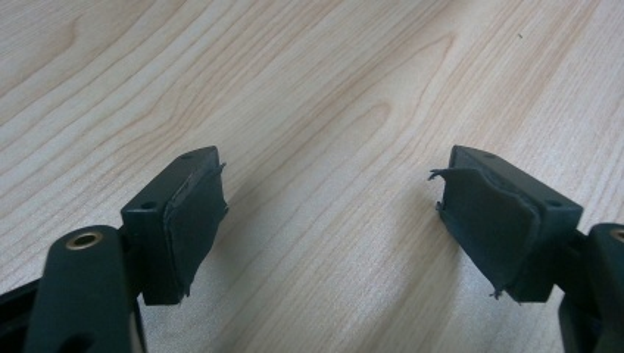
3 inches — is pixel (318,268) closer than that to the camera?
no
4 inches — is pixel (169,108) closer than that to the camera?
no
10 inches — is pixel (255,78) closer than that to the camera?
yes
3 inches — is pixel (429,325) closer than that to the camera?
no
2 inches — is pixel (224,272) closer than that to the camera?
no
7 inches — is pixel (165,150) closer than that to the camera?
yes
